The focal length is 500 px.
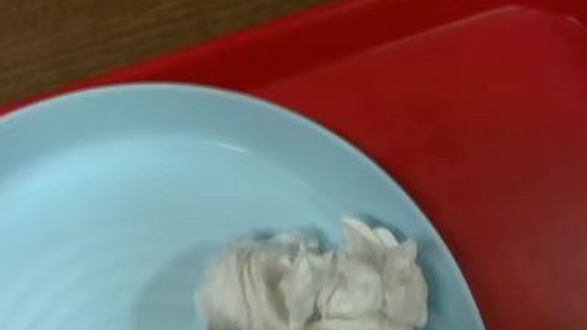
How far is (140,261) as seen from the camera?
0.15 metres

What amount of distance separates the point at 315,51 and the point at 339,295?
3.21 inches

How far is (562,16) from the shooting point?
189 mm

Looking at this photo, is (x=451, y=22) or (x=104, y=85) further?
(x=451, y=22)

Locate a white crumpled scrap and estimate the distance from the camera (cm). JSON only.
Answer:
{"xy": [312, 319], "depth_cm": 14.9}

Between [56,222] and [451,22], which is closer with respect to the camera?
[56,222]

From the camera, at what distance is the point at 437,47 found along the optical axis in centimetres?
18.3

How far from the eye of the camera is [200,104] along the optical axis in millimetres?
156

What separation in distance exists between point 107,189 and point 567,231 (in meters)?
0.15

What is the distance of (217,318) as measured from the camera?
0.15 metres

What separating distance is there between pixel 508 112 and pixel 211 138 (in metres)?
0.10

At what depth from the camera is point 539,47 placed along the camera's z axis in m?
0.19

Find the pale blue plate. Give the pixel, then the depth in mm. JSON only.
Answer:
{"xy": [58, 256], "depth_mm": 150}

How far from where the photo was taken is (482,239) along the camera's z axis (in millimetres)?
163

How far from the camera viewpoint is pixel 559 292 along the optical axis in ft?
0.52

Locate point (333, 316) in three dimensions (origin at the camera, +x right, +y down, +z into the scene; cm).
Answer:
(1.2, 4.5, 14.8)

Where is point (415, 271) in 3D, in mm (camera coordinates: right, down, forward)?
(36, 31, 146)

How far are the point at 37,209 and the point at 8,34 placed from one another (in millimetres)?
67
